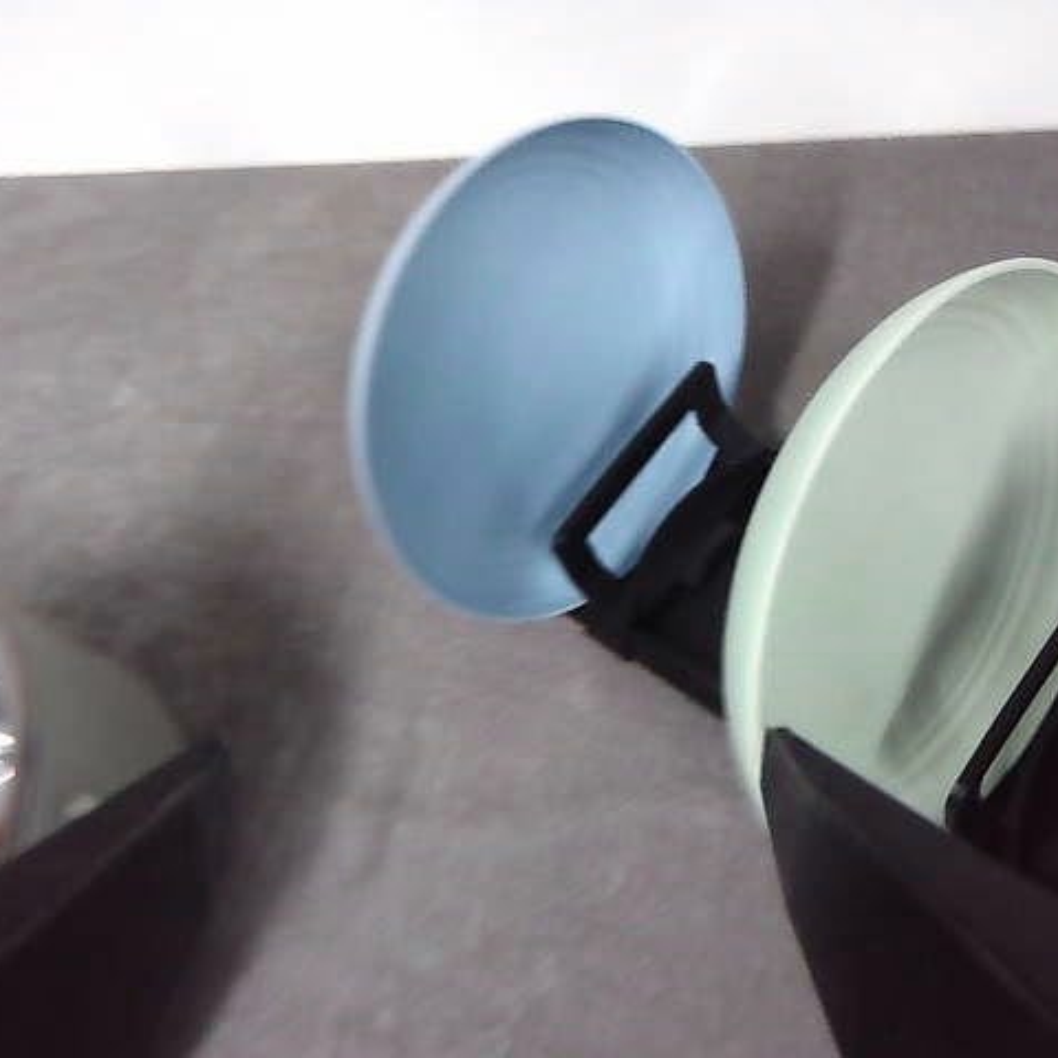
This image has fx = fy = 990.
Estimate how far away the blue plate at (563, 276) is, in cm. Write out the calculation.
Real span: about 19.2 cm
Edges: (393, 548), (685, 153)
Apparent span = sqrt((685 - 393)^2 + (548 - 153)^2) = 491 px
Depth = focal length * real span / apparent span = 990 * 19.2 / 491 = 38.7 cm
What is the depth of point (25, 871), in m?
0.089
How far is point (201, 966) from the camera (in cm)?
43.8
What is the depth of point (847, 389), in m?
0.262
